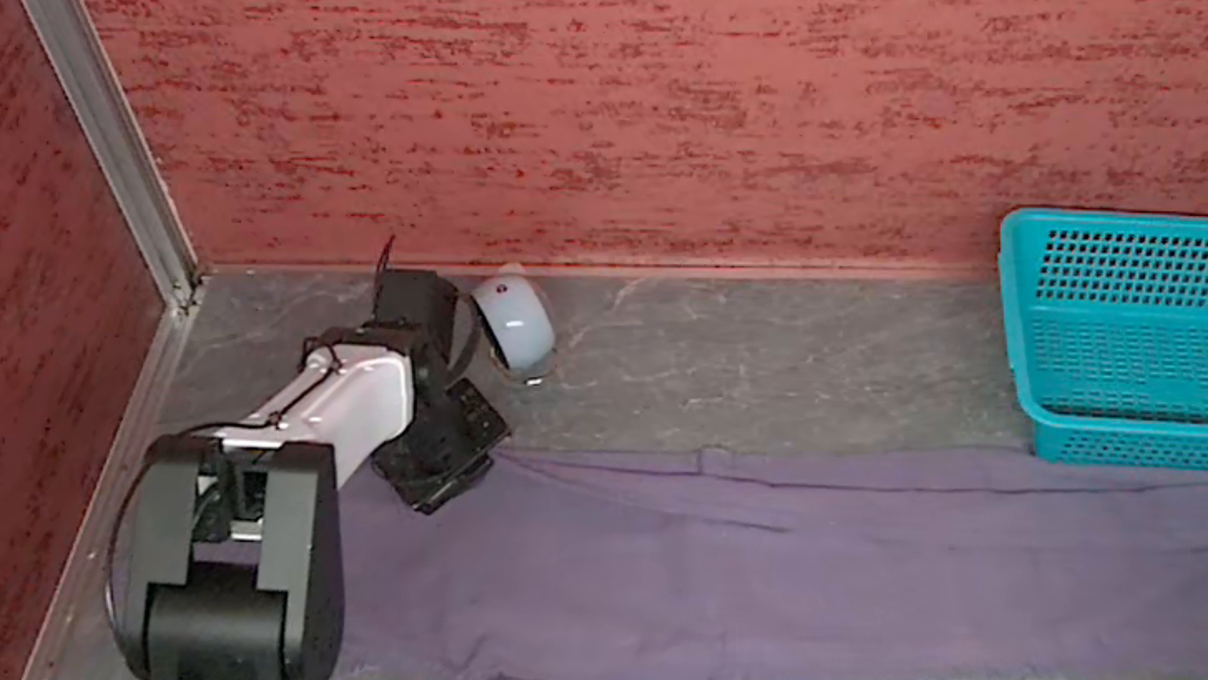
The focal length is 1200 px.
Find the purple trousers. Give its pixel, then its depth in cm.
(554, 581), 99.5 cm
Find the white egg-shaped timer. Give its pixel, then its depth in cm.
(519, 323), 109.8 cm
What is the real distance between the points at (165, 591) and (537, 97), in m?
0.629
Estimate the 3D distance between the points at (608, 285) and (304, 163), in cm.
31.9
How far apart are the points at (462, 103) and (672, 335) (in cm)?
29.7
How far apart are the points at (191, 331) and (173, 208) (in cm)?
12.7
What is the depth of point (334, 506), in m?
0.627
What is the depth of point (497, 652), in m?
0.959
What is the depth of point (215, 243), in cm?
125.5
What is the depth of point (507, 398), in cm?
113.6
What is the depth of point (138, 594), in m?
0.595
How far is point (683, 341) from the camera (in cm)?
118.6
